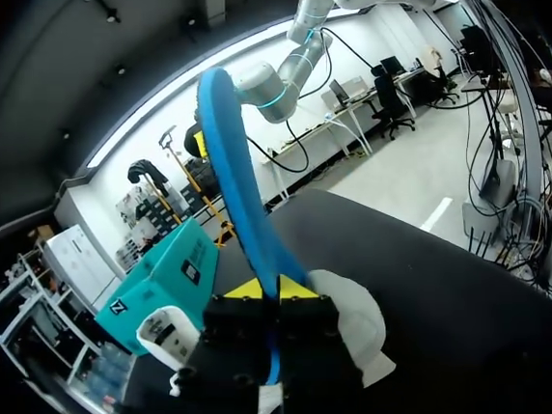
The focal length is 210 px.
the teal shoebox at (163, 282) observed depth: 0.32 meters
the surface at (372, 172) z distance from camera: 2.24 meters
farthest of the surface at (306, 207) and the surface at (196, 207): the surface at (196, 207)
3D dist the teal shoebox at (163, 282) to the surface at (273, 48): 3.67 meters
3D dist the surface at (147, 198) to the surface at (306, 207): 2.85 meters
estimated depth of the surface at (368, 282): 0.24 meters
